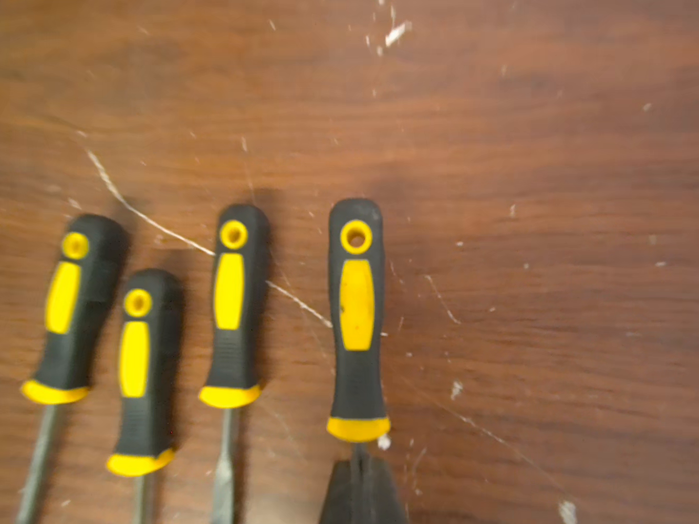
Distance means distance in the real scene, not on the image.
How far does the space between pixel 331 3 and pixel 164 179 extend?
0.097 metres

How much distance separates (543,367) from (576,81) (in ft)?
0.319

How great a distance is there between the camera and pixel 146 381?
0.114m

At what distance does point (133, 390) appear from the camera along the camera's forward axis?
11.3 centimetres

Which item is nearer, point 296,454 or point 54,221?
point 296,454

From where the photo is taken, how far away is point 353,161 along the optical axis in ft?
0.446

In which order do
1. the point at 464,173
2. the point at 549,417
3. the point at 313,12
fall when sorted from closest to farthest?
the point at 549,417 < the point at 464,173 < the point at 313,12

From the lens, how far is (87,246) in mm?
124

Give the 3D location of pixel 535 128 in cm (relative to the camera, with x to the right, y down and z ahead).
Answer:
(6.7, -4.4, 13.2)

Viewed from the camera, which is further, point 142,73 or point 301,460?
point 142,73

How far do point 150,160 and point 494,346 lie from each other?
14.7cm

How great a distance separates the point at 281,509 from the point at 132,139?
0.477 ft

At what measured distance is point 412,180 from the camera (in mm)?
132

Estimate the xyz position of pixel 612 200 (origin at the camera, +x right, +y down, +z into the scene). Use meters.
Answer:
(0.089, -0.019, 0.123)

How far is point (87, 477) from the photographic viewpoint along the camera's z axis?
0.120 meters

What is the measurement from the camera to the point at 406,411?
114mm

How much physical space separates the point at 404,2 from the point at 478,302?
0.382ft

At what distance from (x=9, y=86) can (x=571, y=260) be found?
0.800 ft

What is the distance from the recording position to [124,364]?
114 millimetres

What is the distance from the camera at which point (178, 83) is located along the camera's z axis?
0.498ft

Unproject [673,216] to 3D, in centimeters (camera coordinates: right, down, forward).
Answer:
(10.7, -1.4, 12.0)

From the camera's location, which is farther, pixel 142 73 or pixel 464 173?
pixel 142 73

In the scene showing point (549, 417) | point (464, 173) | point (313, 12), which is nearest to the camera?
point (549, 417)
